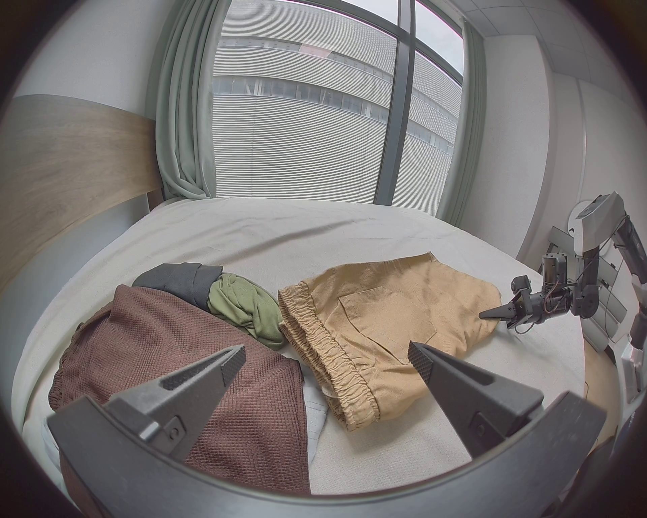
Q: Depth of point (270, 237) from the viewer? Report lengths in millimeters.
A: Around 472 millimeters
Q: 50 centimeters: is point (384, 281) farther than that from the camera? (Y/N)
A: N
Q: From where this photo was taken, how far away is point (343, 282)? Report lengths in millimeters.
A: Around 250 millimeters
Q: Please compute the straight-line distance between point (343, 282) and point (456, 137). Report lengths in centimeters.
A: Around 204.3 centimeters
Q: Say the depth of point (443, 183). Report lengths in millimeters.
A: Around 1514 millimeters
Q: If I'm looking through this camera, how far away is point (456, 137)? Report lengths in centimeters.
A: Around 123.3 centimeters
